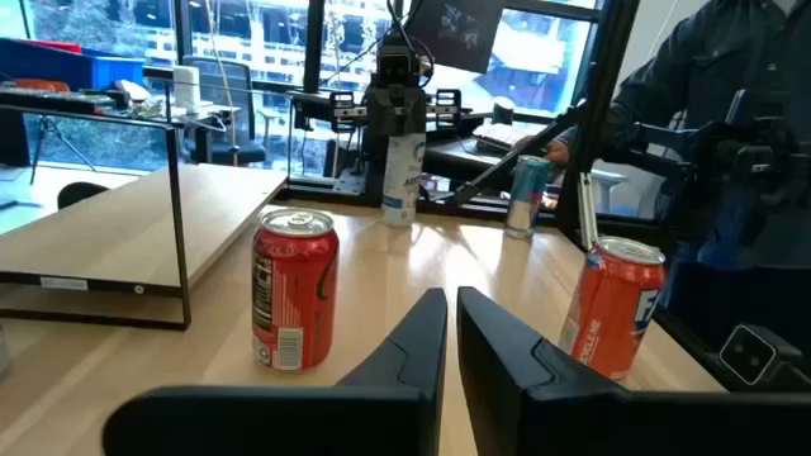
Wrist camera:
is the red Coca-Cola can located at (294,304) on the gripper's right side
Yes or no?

No.

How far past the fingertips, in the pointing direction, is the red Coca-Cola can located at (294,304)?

168 mm.

